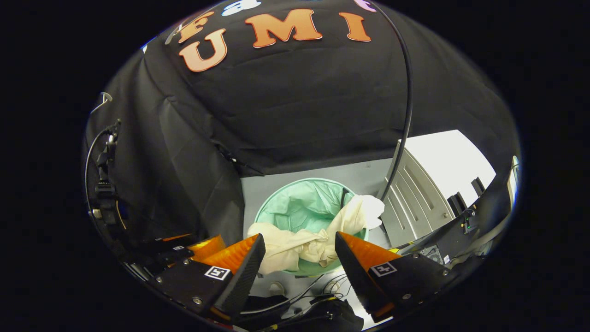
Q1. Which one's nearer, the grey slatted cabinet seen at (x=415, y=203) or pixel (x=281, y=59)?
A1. grey slatted cabinet seen at (x=415, y=203)

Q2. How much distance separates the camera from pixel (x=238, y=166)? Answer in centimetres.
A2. 114.1

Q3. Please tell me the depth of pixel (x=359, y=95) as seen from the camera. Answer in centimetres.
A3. 71.3

